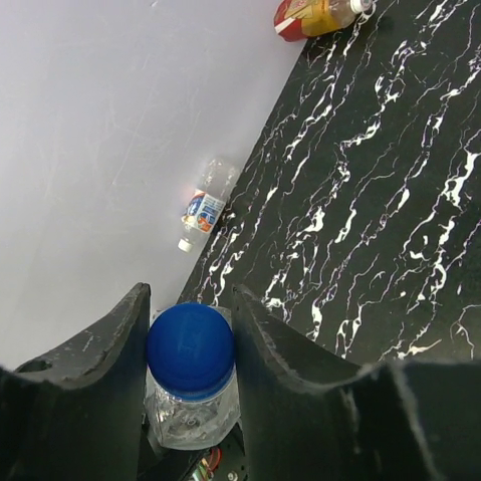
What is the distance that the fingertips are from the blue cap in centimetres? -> 2.5 cm.
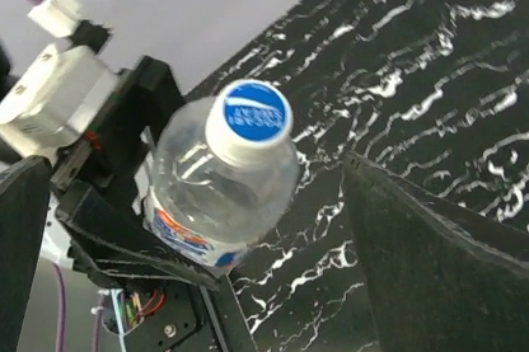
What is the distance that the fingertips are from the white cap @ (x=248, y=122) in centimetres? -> 4.3 cm.
